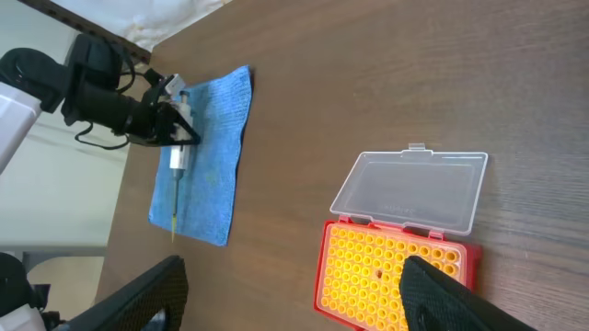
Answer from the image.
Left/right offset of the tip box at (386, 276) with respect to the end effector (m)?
right: 0.074 m
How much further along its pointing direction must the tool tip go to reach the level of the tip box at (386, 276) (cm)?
10.4 cm
